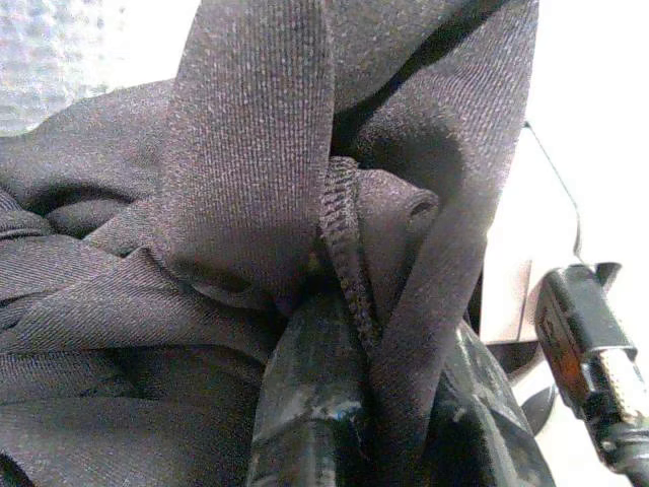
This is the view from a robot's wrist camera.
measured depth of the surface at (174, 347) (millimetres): 89
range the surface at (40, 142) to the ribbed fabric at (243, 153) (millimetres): 73
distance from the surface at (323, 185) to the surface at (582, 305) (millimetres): 55
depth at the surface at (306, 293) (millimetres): 72
